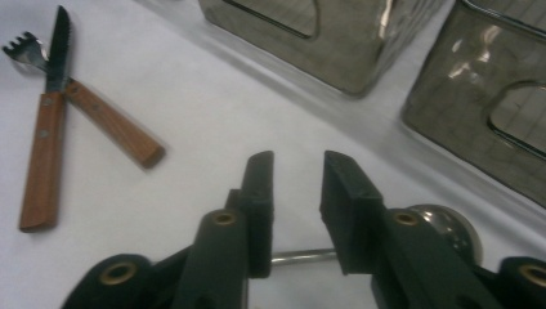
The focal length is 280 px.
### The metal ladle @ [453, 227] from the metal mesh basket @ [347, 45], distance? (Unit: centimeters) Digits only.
10.4

